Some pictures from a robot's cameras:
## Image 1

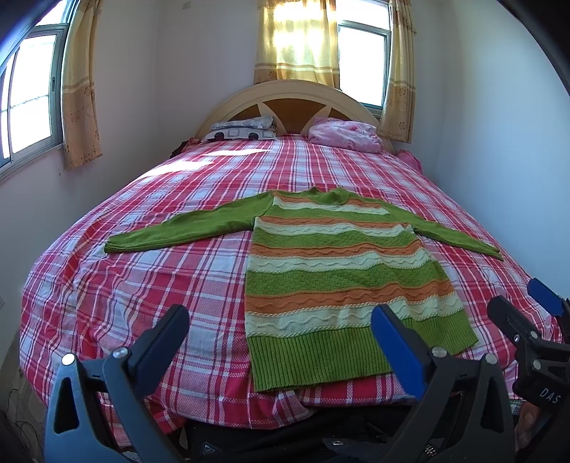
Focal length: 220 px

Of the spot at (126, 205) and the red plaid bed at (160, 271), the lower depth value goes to the red plaid bed at (160, 271).
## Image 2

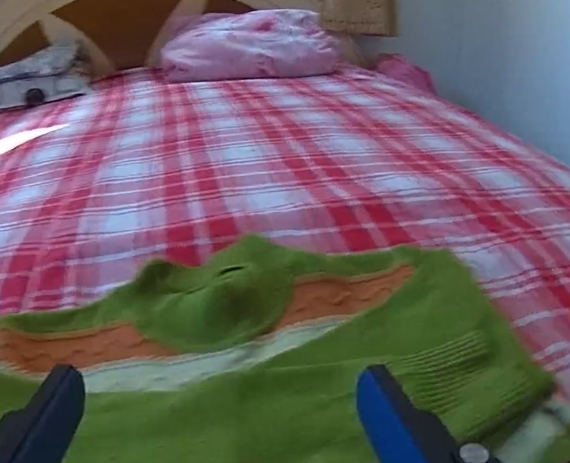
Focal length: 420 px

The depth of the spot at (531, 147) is thirty inches.
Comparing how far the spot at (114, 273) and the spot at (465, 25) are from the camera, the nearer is the spot at (114, 273).
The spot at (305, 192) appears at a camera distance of nineteen inches.
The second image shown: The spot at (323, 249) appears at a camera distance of fifteen inches.
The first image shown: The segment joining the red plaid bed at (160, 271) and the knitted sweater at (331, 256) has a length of thirteen inches.
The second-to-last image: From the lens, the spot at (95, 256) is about fifteen inches away.
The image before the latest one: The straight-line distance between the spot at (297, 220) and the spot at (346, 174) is twenty inches.
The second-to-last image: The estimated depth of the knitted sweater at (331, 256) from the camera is sixteen inches.
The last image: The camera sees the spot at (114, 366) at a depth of ten inches.
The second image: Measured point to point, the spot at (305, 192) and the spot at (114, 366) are twelve inches apart.
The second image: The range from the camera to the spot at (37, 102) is forty-four inches.
